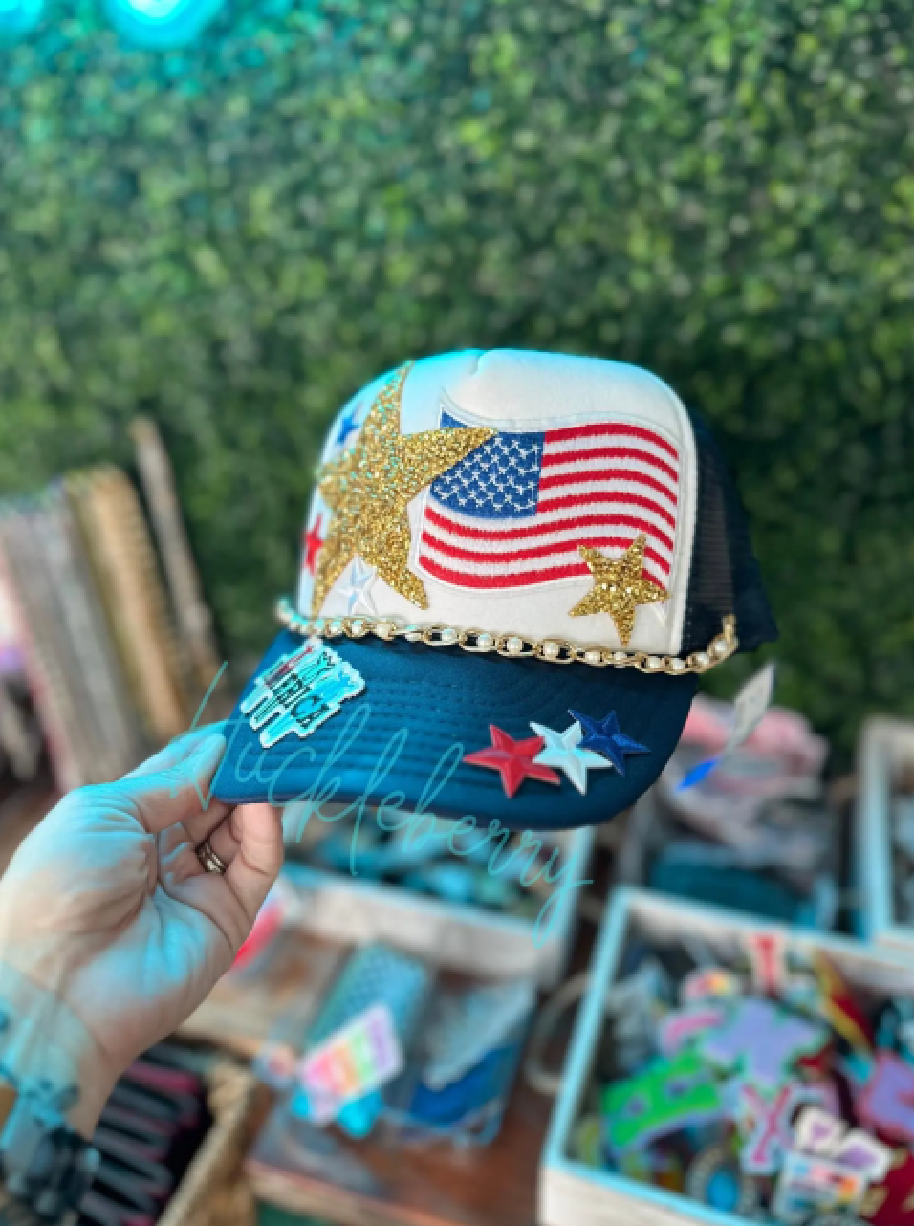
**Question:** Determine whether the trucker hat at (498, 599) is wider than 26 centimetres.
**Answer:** Nope.

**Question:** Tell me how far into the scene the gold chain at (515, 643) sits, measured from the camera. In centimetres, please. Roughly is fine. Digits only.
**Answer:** 40

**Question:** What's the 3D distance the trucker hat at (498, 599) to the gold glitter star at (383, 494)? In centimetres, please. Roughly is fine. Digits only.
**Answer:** 6

